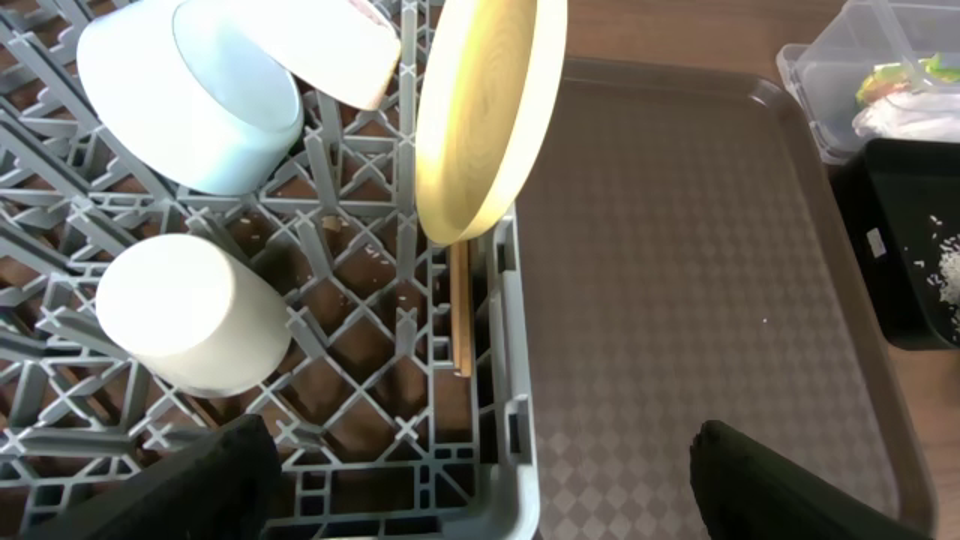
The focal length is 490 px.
Quick question, how long is the white cup near (x=191, y=312) in centimeters? Round it. Tell me briefly. Answer: Somewhere around 10 cm.
From this photo, how wide is the white cup near (x=191, y=312) in centimeters? Round it. Tell me briefly. Answer: 6 cm
